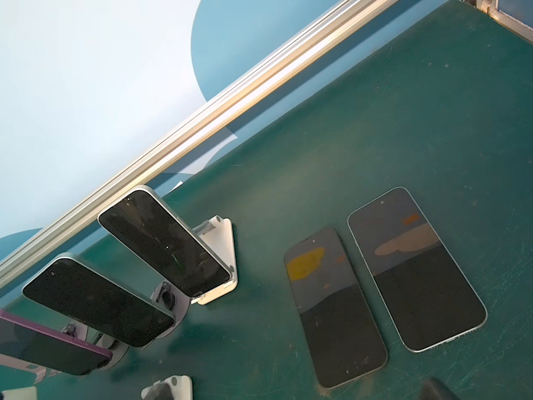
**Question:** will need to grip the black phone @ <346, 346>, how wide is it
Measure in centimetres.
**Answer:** about 6.9 centimetres

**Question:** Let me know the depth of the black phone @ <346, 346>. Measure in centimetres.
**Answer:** about 26.8 centimetres

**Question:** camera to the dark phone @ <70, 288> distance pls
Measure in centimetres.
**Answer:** about 30.0 centimetres

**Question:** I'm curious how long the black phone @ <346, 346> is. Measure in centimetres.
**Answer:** about 14.6 centimetres

